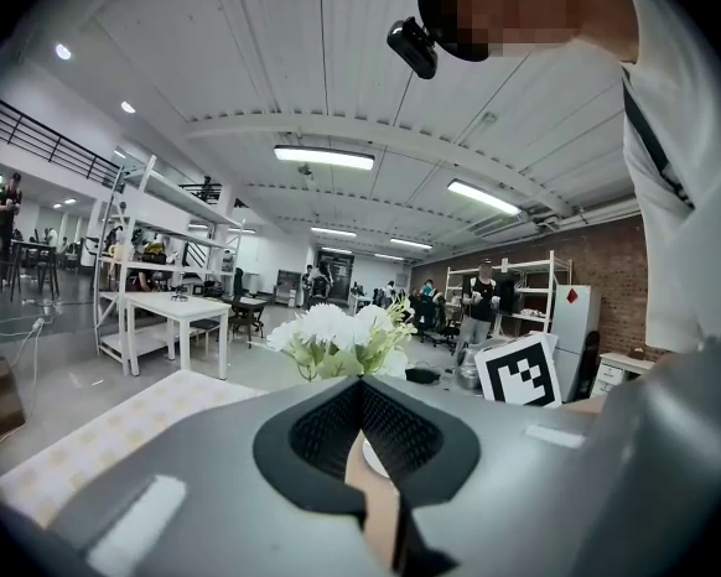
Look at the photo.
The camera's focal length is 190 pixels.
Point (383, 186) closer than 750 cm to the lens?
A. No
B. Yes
B.
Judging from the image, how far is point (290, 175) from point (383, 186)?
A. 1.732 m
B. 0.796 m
A.
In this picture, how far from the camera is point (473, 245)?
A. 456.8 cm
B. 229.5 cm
A.
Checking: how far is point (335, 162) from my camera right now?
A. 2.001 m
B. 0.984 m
A.
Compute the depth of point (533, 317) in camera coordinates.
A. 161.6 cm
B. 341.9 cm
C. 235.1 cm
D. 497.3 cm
C.
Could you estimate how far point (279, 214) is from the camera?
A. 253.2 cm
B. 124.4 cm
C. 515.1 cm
C.
